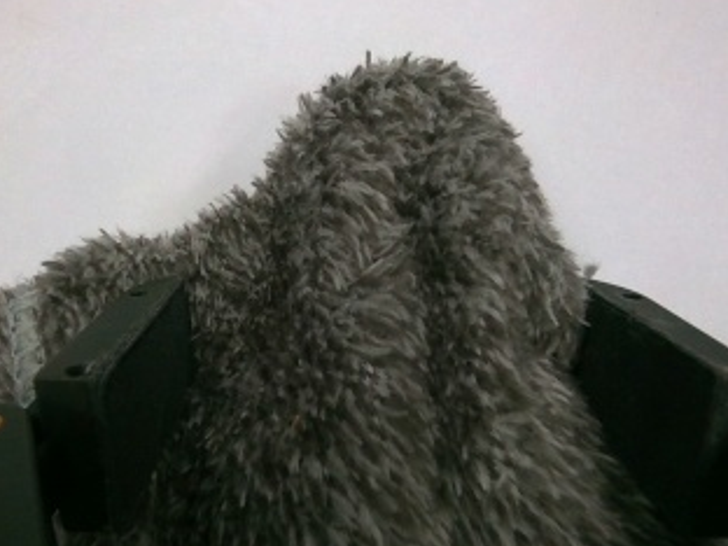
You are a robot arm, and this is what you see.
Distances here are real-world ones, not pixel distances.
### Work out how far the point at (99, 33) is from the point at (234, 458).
about 14.0 centimeters

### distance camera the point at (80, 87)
about 14.2 centimeters

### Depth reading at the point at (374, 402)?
about 7.8 centimeters

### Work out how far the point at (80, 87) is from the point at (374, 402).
about 12.9 centimeters

